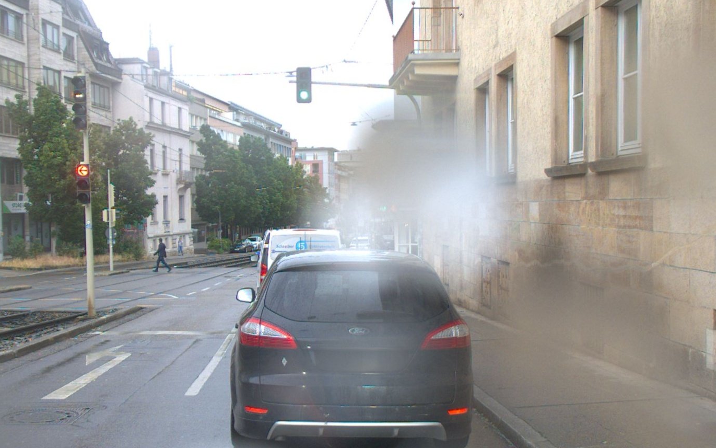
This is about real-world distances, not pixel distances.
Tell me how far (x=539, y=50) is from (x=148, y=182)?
54.6 meters

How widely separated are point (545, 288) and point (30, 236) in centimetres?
5310

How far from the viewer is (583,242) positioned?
10.9 m

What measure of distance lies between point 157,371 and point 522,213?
6.52m

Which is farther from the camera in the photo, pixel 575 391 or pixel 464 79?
pixel 464 79

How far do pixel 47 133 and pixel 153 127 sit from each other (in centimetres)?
2059

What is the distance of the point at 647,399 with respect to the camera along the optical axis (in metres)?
7.47

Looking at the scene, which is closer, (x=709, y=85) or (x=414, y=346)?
(x=414, y=346)

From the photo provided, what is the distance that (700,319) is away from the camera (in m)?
7.83

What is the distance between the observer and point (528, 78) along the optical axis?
44.1ft

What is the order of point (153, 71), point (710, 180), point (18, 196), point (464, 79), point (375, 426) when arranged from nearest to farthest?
point (375, 426)
point (710, 180)
point (464, 79)
point (18, 196)
point (153, 71)

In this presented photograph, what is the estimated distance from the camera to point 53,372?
10.3m

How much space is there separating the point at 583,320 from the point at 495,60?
6164mm

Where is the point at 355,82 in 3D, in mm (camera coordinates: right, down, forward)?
(-81, -3936, 24729)

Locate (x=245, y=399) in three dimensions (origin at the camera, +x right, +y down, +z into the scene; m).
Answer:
(-0.75, 1.11, 5.58)

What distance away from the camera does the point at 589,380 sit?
28.5 feet

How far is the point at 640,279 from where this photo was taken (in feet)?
30.1

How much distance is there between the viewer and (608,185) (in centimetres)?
1011

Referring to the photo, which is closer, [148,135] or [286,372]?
[286,372]

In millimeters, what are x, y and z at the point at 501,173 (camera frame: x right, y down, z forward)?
(2597, -862, 15420)

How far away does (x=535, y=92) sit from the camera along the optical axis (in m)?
13.0

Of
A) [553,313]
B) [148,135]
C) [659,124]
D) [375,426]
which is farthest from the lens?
[148,135]

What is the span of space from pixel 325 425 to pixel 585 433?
2.17m
